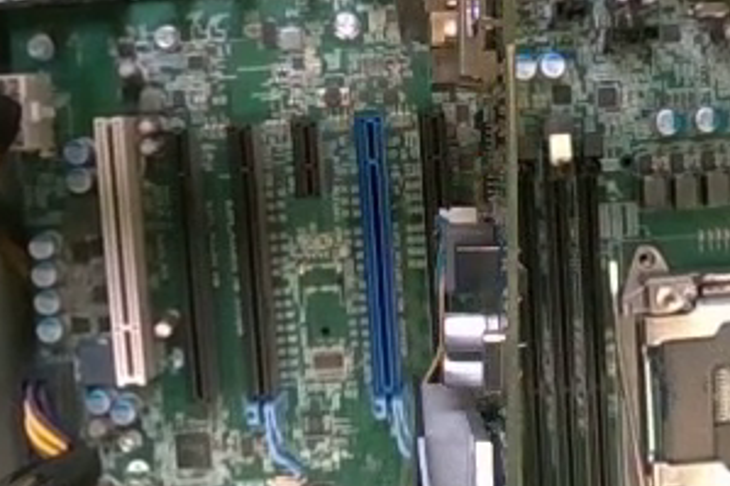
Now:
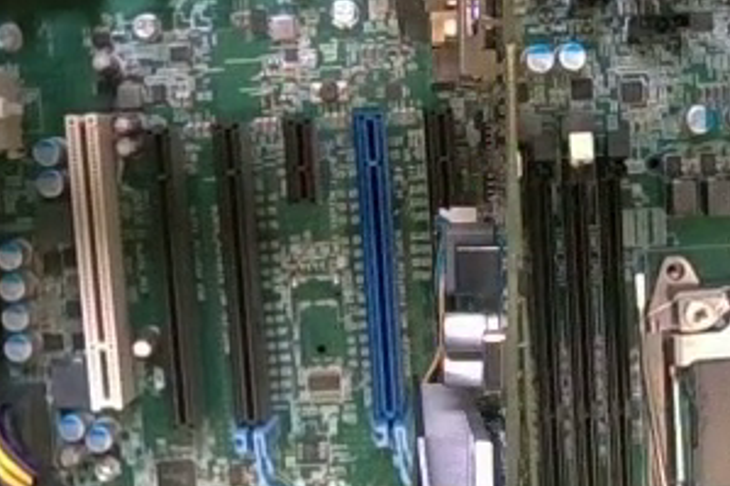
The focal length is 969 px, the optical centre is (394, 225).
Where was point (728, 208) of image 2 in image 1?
[694, 203]
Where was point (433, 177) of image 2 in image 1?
[427, 174]
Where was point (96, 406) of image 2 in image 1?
[121, 382]
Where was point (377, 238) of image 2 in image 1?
[376, 229]
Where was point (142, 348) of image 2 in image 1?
[163, 329]
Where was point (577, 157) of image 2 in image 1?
[556, 156]
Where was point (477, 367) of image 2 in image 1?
moved
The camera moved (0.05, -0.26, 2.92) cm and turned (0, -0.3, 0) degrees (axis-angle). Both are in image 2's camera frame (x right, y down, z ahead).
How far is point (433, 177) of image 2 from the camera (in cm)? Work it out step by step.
Match in image 1: (427, 174)
Lens distortion: small
Without the rotation = (427, 174) rotated by (0, 0.3, 0) degrees = (432, 174)
Shift in y = 174 − 177 = -3 px, too small to triangulate
Estimated depth ≈ 28.1 cm
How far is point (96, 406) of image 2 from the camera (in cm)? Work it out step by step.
Match in image 1: (121, 382)
Lens distortion: small
Without the rotation = (121, 382) rotated by (0, 0.3, 0) degrees = (126, 382)
Shift in x = 126 − 96 = 30 px
Pixels from centre = 126 − 394 = -268 px
Depth = (focal length × move right − pixels from centre × move ahead) / shift = (969 × 0.05 − (-268) × 2.92) / 30 = (48.45 − (-782.56)) / 30 = 831.01 / 30 = 27.7 cm
